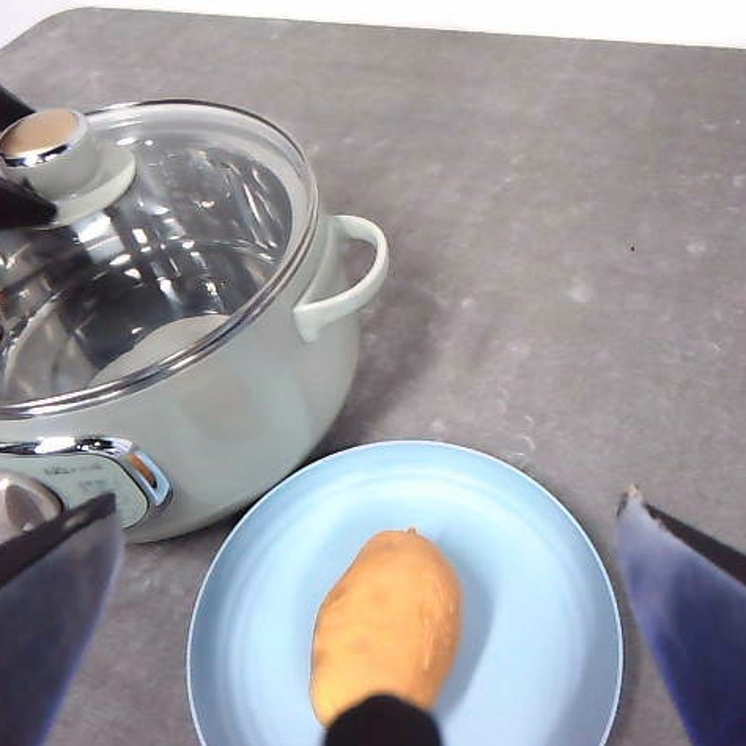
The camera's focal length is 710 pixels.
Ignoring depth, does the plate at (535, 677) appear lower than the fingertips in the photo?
Yes
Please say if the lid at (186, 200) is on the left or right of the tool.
Left
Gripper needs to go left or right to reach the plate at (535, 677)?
Right
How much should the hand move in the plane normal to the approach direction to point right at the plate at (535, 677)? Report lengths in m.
Right: 0.075 m, down: 0.174 m
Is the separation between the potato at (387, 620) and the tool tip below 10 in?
Yes
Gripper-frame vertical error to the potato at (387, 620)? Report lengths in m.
Down: 0.130 m
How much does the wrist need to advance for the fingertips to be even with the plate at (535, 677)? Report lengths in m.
0.138 m
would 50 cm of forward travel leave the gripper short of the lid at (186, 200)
No
